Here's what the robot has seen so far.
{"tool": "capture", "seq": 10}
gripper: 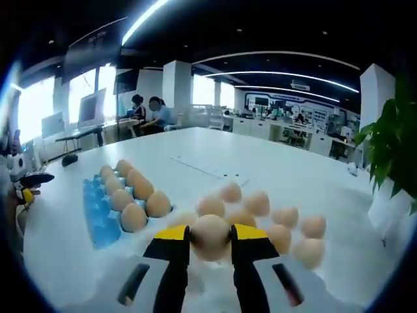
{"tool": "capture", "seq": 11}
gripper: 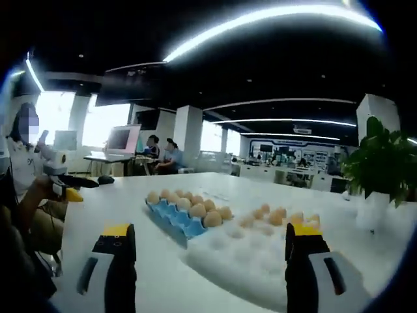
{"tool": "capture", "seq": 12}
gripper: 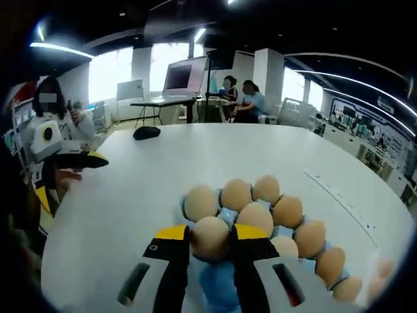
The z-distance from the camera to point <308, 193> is 0.224 m.
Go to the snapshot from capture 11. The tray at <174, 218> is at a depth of 0.282 m.
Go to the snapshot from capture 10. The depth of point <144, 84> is 4.004 m.
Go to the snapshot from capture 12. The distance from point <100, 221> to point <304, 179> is 0.412 m.
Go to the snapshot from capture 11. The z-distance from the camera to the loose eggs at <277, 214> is 0.289 m.
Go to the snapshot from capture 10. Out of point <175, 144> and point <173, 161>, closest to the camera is point <173, 161>.
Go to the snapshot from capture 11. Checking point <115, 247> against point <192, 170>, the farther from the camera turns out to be point <192, 170>.
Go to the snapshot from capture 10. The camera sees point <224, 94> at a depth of 5.596 m.
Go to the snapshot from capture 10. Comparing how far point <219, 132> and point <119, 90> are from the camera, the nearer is point <219, 132>.
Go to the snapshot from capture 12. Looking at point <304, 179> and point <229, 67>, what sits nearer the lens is point <304, 179>.
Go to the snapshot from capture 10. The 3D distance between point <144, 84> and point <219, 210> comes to 5.344 m.
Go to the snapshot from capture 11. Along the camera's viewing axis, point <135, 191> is 0.501 m out.
